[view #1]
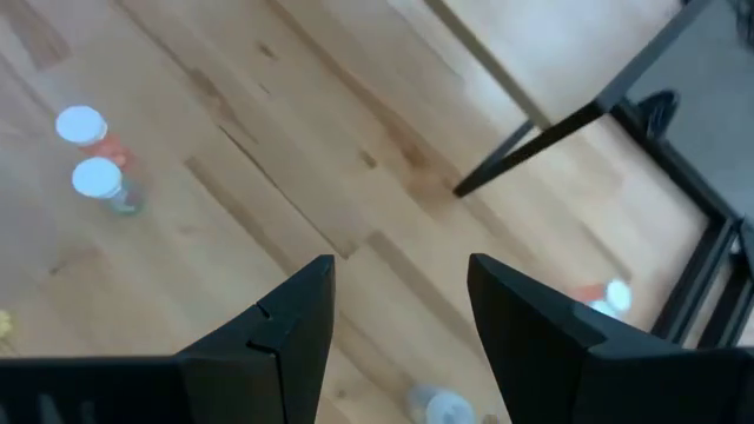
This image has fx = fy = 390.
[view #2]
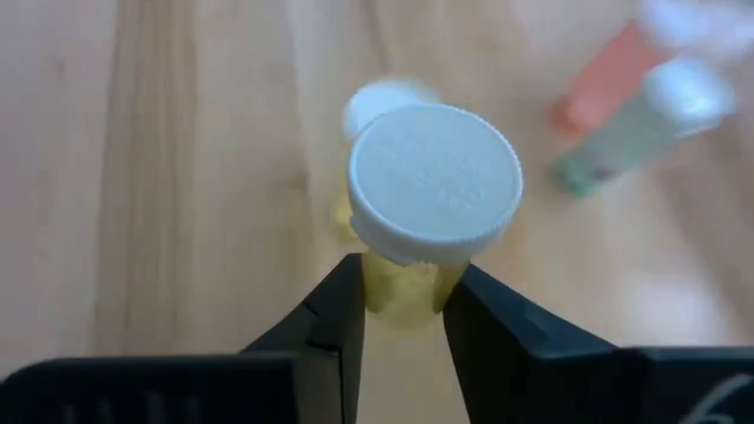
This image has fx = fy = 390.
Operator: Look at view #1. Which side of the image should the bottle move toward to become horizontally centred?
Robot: right
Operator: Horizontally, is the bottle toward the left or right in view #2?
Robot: right
